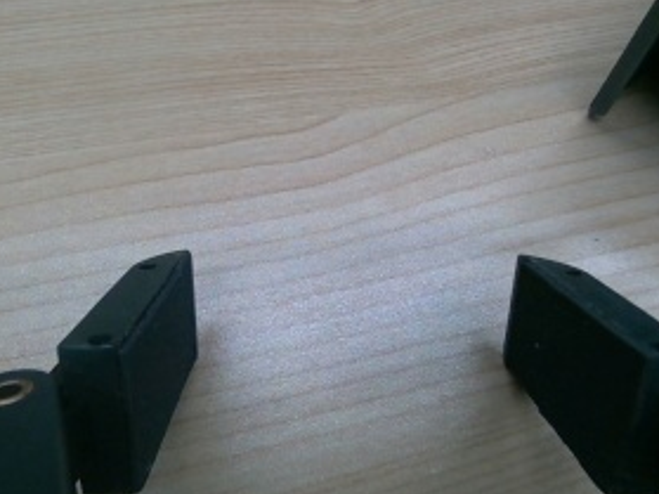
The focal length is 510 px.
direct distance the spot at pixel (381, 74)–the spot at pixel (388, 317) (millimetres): 77
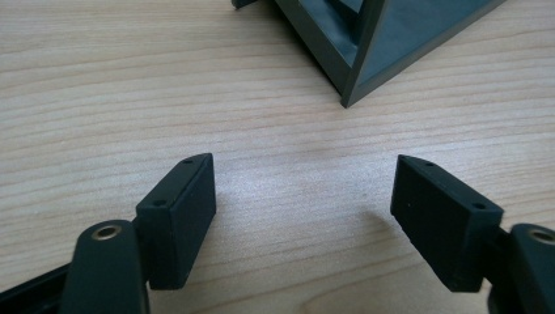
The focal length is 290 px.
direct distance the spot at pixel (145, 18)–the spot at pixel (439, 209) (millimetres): 172
